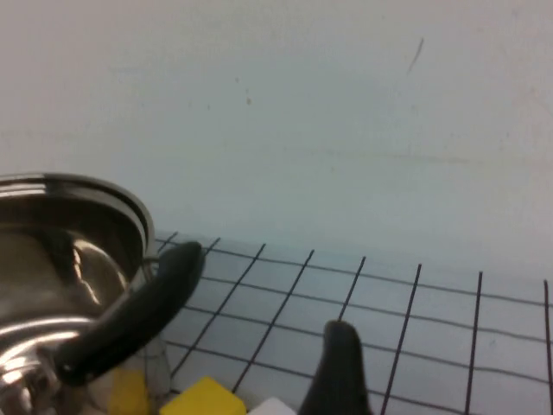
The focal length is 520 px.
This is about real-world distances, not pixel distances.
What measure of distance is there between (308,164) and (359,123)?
0.058 metres

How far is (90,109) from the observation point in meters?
0.495

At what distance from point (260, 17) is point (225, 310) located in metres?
0.224

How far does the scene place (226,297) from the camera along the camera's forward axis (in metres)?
0.421

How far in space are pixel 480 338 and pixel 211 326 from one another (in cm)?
19.4

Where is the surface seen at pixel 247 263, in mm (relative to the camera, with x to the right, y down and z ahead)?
(-24, 39, 460)

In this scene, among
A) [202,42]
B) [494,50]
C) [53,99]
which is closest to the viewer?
[494,50]

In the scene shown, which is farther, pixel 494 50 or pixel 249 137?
pixel 249 137

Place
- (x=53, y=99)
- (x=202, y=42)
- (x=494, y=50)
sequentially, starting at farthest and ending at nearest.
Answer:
(x=53, y=99) > (x=202, y=42) > (x=494, y=50)

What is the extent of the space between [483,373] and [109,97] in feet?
1.254

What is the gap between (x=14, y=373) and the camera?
35.3cm

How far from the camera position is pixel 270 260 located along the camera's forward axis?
0.463 meters

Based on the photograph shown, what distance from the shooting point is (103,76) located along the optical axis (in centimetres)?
47.2

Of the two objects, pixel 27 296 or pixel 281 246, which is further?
pixel 281 246

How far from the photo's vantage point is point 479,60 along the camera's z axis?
35.7 cm

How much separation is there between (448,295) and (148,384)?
24.2cm

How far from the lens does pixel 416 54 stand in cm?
36.9

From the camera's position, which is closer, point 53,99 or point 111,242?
point 111,242

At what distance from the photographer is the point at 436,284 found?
0.427 m

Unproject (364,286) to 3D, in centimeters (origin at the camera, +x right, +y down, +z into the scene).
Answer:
(7.3, 5.5, 42.7)

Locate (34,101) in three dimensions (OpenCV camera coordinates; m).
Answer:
(-0.233, -0.114, 0.513)

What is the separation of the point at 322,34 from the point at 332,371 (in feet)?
1.099

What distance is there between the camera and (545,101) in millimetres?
355
